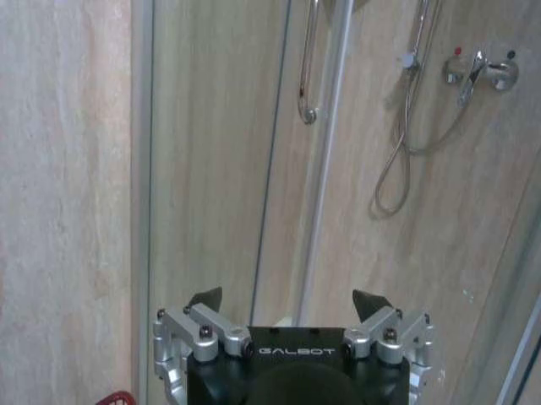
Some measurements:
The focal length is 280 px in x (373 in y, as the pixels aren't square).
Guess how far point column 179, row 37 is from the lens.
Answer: 0.647 m
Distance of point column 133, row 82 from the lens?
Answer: 0.613 m
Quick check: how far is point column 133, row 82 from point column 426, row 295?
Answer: 1.130 m
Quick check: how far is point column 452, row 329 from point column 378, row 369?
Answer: 1.151 m
